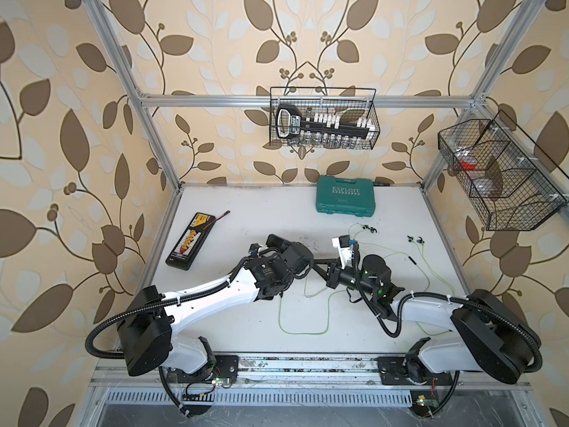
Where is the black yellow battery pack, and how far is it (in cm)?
(184, 253), 95.9 cm
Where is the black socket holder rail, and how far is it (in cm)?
(316, 128), 85.2 cm
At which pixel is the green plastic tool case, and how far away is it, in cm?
(357, 197), 112.7 cm
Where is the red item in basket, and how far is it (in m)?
(469, 163), 0.822 m
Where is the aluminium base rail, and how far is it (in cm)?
(392, 379), 73.7 cm
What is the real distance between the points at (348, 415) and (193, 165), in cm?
107.3
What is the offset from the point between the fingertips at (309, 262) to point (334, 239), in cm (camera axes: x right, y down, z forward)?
6.6, -7.6, -5.7
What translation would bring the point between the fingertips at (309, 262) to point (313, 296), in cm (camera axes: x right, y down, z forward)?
2.2, 13.5, 9.2
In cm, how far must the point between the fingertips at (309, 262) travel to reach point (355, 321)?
25.1
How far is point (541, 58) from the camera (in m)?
0.71
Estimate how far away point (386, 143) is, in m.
1.09
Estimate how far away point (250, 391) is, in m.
0.73
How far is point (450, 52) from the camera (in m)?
0.83
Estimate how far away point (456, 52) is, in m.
0.83
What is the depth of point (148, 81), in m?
0.91
